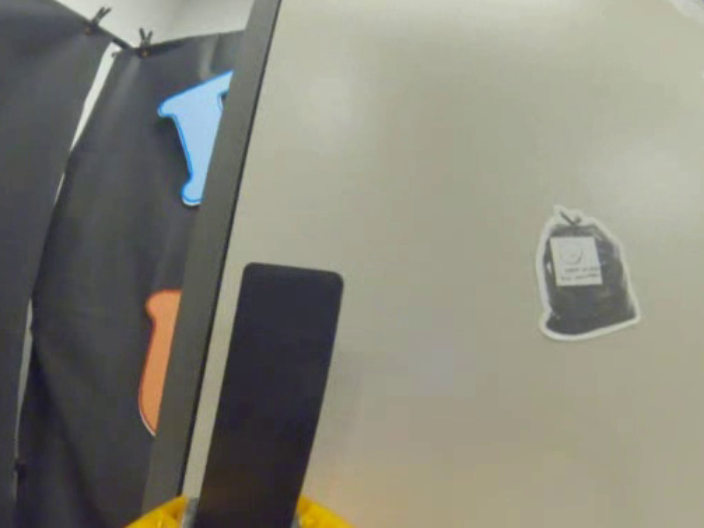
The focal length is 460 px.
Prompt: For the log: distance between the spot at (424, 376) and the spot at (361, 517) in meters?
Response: 0.060 m

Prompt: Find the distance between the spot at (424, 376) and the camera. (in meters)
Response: 0.147 m

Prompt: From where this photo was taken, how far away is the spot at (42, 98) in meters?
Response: 0.668 m

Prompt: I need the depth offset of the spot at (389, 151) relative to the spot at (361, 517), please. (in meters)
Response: 0.039 m

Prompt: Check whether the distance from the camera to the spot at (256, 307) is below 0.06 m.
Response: No

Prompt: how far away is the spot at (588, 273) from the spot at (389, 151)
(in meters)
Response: 0.090 m

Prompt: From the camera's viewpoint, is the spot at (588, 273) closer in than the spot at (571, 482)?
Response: No

